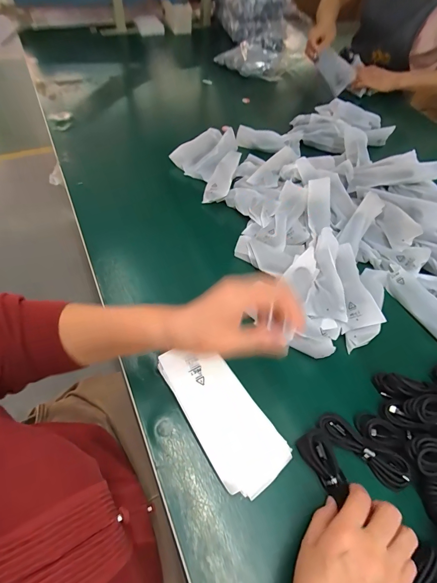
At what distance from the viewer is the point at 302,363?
472 millimetres

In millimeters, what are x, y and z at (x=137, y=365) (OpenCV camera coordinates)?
(-110, 102, 422)

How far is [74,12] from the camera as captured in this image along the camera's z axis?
112.4 centimetres

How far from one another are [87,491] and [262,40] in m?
1.263

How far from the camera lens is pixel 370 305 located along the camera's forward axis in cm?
44.8

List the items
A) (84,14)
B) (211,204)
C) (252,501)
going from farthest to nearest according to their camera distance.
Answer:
(84,14) → (211,204) → (252,501)

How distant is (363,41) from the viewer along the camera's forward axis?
97.5 centimetres

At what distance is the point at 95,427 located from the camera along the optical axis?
41.7 centimetres

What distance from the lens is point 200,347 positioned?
288mm

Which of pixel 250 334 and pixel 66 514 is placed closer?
pixel 66 514

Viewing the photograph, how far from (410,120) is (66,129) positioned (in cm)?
104.7

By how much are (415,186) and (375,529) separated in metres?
0.566

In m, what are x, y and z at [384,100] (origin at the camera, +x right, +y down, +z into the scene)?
(0.516, -0.595, 0.961)

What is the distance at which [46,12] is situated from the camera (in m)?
1.192

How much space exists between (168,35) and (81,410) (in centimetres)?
122.8

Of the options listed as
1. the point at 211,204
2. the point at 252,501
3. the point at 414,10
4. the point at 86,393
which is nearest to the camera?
the point at 252,501

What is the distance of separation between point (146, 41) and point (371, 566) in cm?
139.2

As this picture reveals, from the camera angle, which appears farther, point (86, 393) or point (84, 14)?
point (84, 14)

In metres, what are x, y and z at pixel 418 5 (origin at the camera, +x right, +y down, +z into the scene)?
(0.542, -0.776, 0.836)

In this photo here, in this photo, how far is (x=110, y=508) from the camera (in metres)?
0.231

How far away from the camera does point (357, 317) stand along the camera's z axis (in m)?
0.449

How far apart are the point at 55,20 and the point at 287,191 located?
4.318 ft

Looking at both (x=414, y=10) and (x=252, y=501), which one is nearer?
(x=252, y=501)
